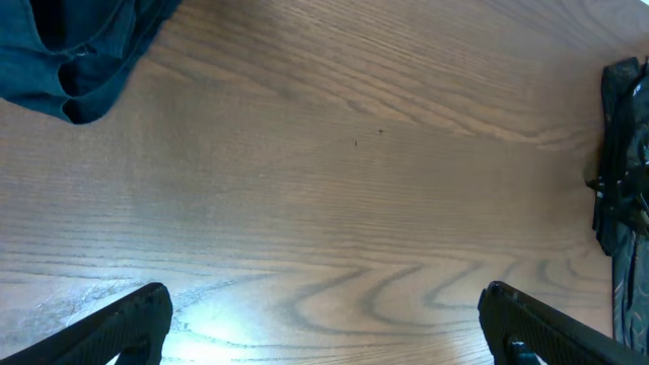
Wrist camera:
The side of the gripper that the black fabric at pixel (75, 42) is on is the left.
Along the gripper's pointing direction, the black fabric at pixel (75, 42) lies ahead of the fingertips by sixteen centimetres.
